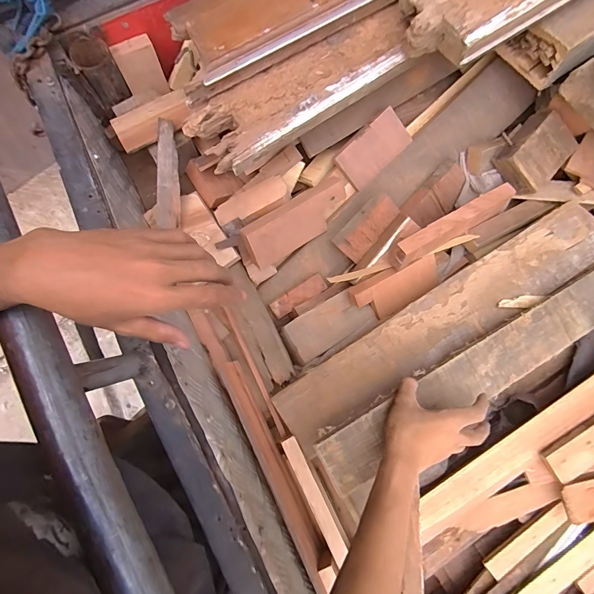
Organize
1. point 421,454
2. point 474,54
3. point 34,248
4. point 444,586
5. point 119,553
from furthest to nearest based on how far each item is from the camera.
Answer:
point 444,586 > point 474,54 > point 421,454 > point 119,553 > point 34,248

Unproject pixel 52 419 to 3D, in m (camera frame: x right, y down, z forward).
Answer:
(-0.202, 0.102, 0.296)

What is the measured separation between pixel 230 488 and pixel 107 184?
45.9 cm

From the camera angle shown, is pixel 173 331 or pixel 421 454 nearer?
pixel 173 331

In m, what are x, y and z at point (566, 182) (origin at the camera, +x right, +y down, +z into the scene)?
(0.487, -0.207, 0.649)

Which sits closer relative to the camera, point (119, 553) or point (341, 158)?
point (119, 553)

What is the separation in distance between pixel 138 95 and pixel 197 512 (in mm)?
642

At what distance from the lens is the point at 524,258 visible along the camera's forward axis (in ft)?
1.978

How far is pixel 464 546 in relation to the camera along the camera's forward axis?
0.522 m

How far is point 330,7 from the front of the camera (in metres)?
0.499

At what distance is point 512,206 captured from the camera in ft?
2.196

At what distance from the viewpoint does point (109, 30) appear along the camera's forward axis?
22.40 inches

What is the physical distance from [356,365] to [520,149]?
17.88 inches

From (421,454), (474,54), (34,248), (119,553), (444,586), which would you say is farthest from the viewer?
(444,586)

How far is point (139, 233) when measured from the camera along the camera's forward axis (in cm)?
27.6

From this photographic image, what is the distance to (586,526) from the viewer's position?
1.616ft

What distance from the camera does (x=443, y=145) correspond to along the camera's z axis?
2.152ft

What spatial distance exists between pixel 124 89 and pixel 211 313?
1.334 ft

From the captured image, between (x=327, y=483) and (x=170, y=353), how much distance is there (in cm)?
33.6

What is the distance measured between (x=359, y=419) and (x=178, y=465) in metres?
0.233

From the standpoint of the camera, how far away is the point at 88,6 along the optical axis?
541mm

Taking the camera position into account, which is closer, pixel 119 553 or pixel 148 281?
pixel 148 281

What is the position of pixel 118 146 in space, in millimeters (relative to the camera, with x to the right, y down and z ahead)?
(-328, -276, 658)
